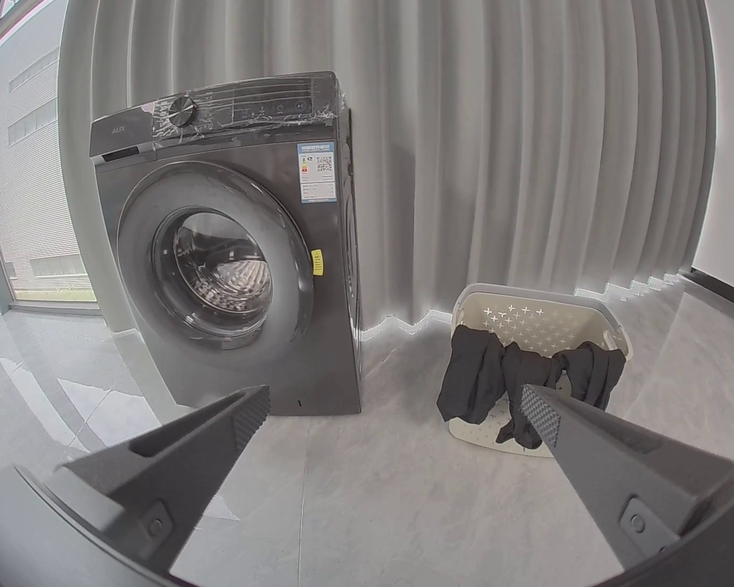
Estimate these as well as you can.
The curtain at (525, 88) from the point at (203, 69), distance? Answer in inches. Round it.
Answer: 45
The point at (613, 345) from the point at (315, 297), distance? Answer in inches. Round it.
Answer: 26
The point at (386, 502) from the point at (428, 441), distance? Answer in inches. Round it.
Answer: 8
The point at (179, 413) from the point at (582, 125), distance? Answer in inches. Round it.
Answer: 71
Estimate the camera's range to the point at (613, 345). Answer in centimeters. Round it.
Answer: 47
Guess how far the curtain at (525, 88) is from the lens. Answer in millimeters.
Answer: 704
